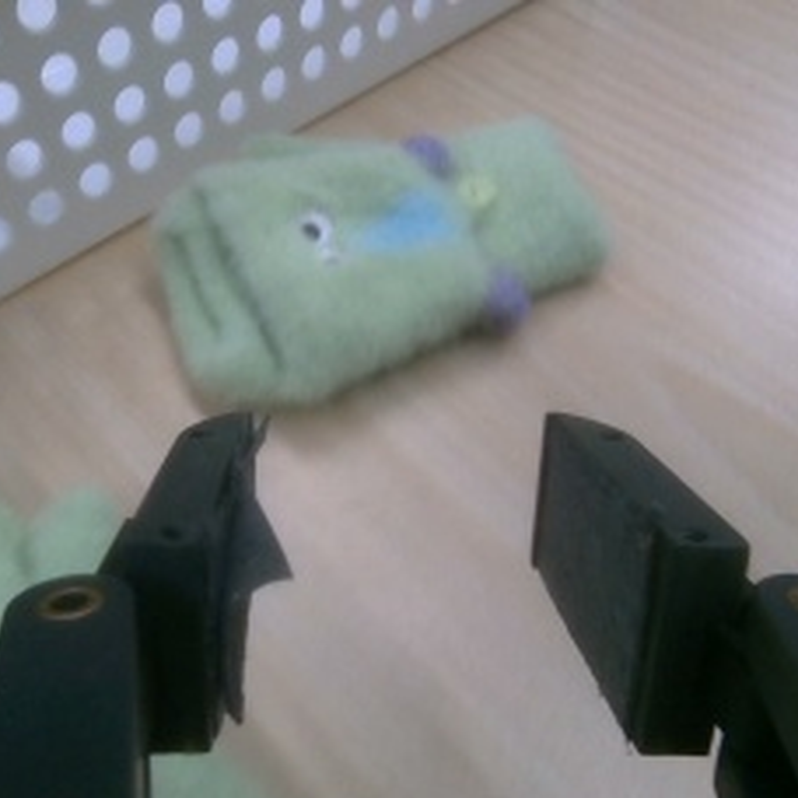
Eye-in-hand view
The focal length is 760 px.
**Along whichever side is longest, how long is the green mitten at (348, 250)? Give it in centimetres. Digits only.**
11.3

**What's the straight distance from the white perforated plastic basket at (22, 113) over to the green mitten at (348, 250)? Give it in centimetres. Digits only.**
8.1

